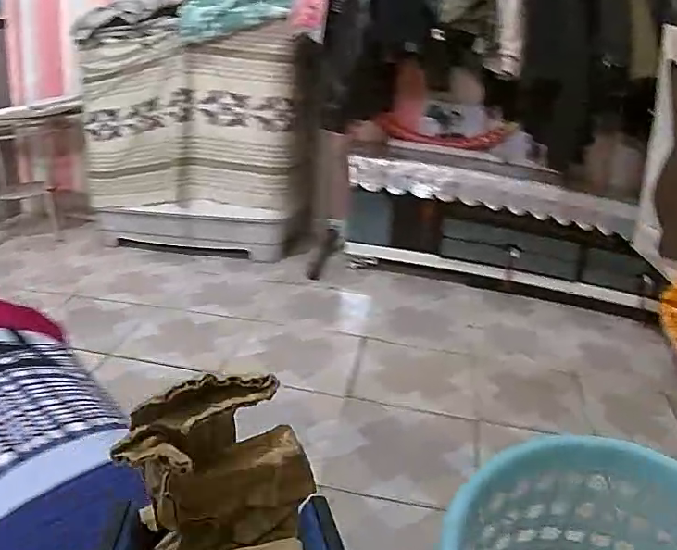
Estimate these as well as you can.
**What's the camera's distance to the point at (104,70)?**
The point at (104,70) sits about 1.79 metres away.

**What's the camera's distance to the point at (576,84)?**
The point at (576,84) sits about 1.55 metres away.

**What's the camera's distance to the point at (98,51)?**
The point at (98,51) sits about 1.76 metres away.

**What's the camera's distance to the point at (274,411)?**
The point at (274,411) sits about 1.17 metres away.

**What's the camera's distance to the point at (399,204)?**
The point at (399,204) sits about 1.92 metres away.

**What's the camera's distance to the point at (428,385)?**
The point at (428,385) sits about 1.34 metres away.

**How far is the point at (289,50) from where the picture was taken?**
About 1.72 metres.

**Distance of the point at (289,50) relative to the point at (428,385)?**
1.10 metres or so.

